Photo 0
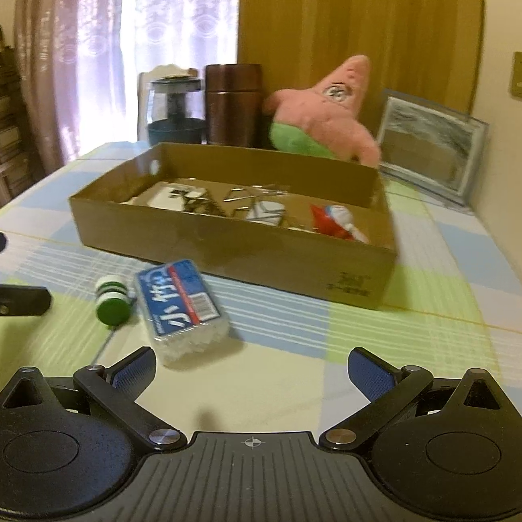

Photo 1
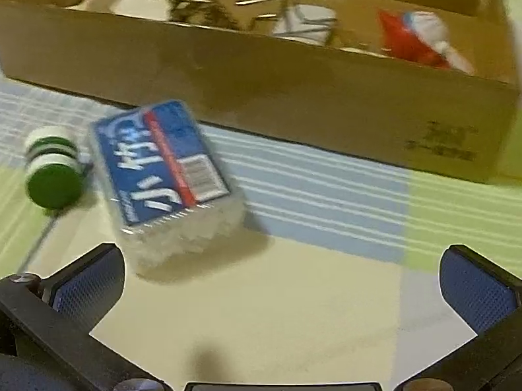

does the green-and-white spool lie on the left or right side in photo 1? left
